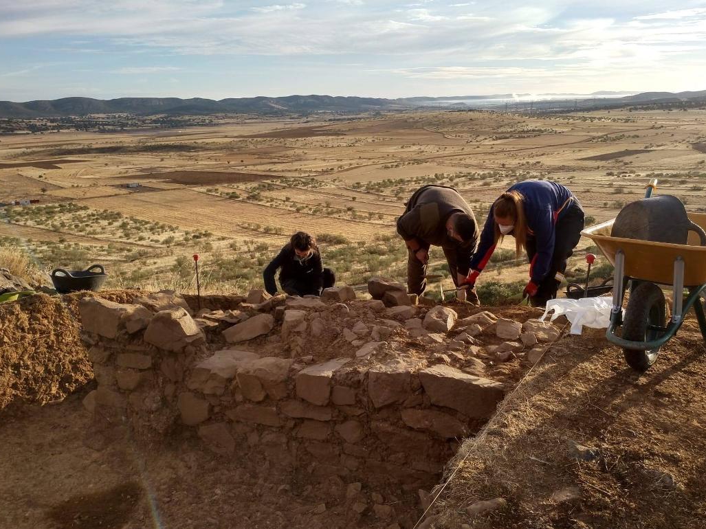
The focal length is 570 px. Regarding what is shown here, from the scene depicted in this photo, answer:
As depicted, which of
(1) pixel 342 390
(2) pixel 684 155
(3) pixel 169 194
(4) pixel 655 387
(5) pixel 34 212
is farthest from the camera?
(2) pixel 684 155

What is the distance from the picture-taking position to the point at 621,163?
41.2m

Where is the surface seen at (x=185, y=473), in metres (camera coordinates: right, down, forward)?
(-1.40, 1.75, 4.80)

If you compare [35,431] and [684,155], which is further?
[684,155]

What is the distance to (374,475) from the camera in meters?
4.38

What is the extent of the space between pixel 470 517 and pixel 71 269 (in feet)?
50.5

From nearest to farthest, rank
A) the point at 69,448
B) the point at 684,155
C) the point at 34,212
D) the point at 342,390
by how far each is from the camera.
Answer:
the point at 342,390 < the point at 69,448 < the point at 34,212 < the point at 684,155

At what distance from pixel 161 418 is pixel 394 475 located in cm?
220

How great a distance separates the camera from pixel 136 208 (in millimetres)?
30549

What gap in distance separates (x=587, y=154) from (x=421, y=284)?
159ft

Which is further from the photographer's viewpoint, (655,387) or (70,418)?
(70,418)

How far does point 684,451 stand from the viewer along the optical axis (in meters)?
2.95

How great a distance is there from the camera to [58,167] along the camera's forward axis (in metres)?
54.0

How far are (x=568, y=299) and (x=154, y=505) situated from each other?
3828 millimetres

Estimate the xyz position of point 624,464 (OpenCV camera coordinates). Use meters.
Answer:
(1.40, 1.03, 2.88)

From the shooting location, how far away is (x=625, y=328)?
3.77 metres

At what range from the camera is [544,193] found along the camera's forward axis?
501cm

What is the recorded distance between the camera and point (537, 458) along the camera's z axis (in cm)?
297

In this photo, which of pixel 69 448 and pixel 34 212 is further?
pixel 34 212

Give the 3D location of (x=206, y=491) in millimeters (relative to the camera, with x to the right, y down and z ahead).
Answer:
(-1175, 1826, 4585)

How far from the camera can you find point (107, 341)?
5.43 metres

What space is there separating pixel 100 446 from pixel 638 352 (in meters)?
4.58

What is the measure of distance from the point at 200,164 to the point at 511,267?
45.0 meters
